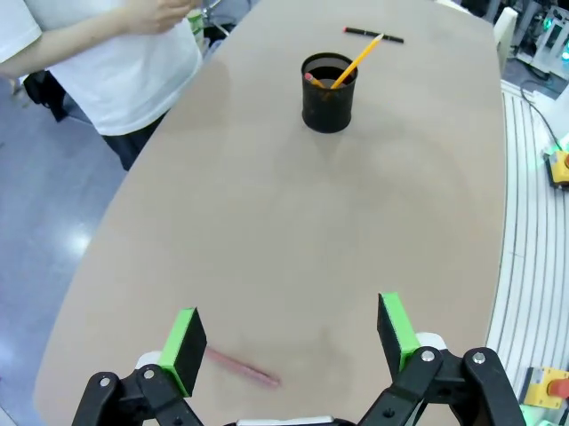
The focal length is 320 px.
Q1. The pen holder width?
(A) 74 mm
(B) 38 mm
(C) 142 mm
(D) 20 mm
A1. A

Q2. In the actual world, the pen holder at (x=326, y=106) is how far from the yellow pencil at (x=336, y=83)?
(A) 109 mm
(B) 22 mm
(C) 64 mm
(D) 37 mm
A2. D

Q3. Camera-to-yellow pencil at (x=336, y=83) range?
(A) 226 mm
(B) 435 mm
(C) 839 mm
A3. B

